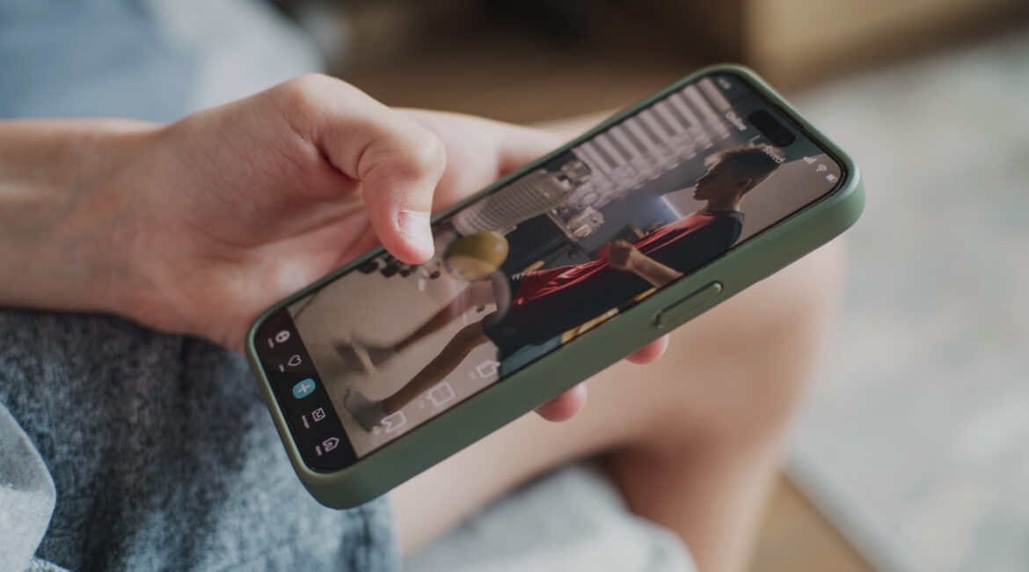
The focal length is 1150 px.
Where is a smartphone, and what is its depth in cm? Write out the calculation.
Position in the image: (545, 281)
Endpoints: (278, 425), (818, 132)
Apparent size = √((818 − 278)² + (425 − 132)²) = 614 px
Actual size ≈ 14.1 cm
Depth = focal length × actual size ÷ apparent size = 1150 × 14.1 ÷ 614 = 26.4 cm
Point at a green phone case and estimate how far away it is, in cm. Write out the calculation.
Position in the image: (592, 342)
Endpoints: (303, 481), (854, 168)
Apparent size = √((854 − 303)² + (481 − 168)²) = 634 px
Actual size ≈ 13.9 cm
Depth = focal length × actual size ÷ apparent size = 1150 × 13.9 ÷ 634 = 25.2 cm
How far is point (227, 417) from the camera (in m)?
0.27
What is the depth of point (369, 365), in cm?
26.5
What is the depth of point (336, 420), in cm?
25.7
